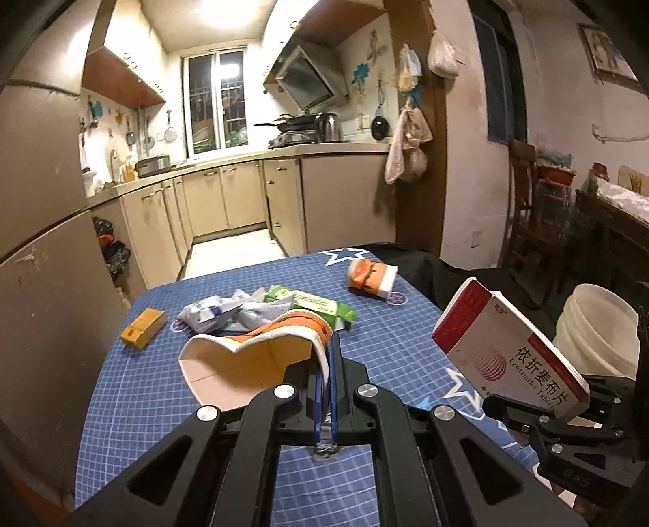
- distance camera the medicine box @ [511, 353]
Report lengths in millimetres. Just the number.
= 118
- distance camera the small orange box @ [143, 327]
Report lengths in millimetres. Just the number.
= 337
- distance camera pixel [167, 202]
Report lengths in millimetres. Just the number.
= 1478
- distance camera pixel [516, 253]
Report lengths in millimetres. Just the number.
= 1271
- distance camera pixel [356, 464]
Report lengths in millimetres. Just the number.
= 184
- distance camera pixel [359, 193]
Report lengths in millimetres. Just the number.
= 1148
